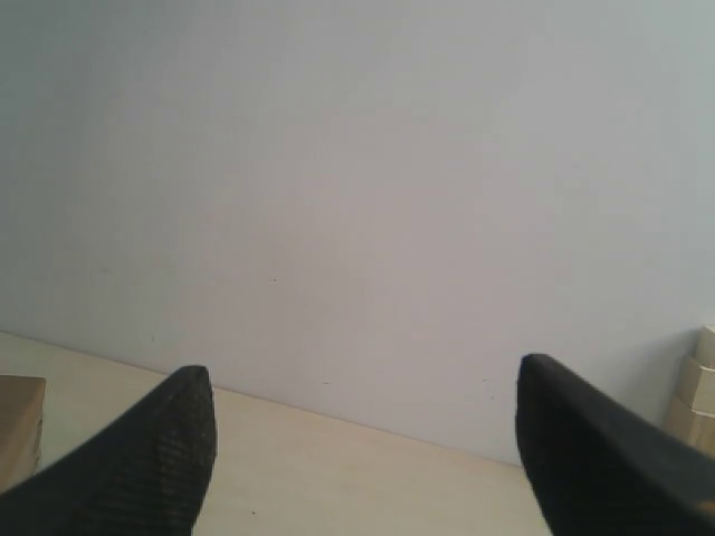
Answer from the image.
The Euclidean distance from the gripper fingertips to the box located at x=20, y=429 is 14.8 inches.
